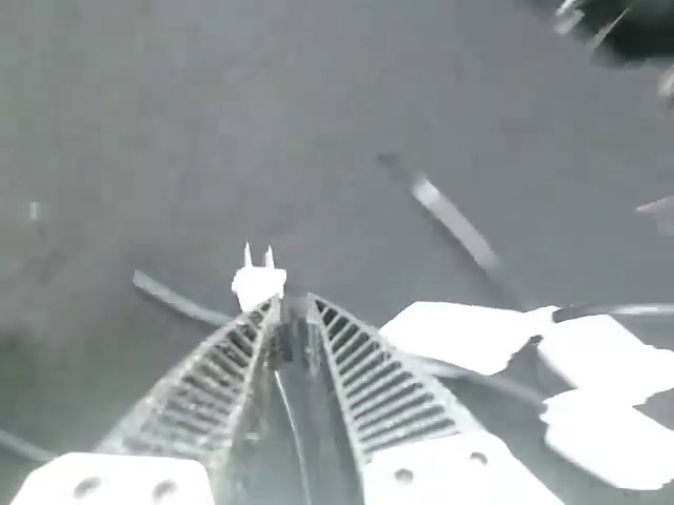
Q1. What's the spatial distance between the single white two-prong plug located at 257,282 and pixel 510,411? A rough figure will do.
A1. 14 centimeters.

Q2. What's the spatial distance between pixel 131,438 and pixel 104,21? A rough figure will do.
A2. 29 centimeters.

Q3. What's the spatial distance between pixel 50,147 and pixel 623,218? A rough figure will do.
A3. 34 centimeters.

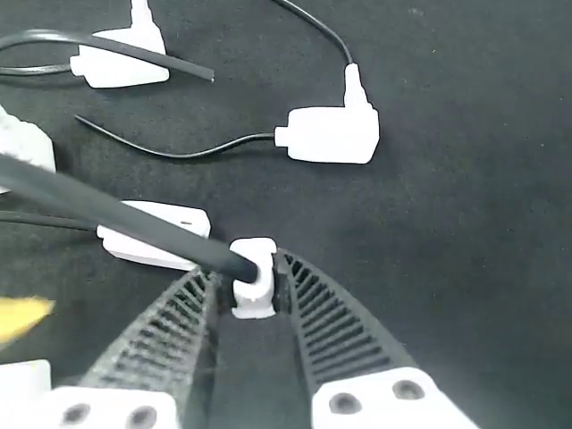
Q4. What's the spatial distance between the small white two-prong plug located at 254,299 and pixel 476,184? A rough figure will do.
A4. 17 centimeters.

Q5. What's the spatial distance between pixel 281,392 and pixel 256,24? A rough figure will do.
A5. 23 centimeters.

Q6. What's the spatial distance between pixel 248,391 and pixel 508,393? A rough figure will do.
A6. 13 centimeters.

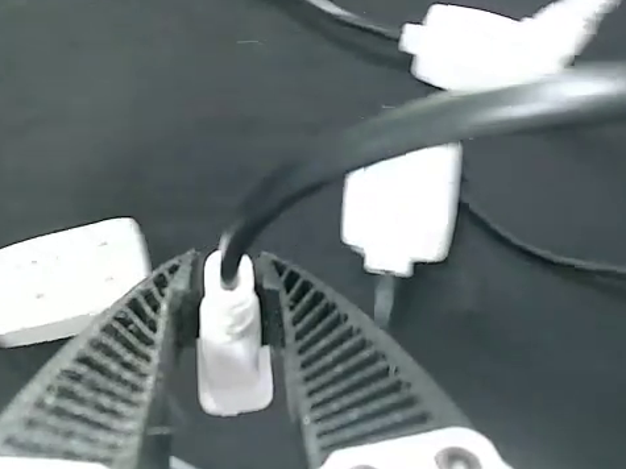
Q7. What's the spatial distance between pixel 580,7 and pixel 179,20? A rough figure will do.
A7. 15 centimeters.

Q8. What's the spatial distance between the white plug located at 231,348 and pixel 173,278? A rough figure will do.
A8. 2 centimeters.

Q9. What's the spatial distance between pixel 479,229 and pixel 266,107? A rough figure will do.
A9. 9 centimeters.

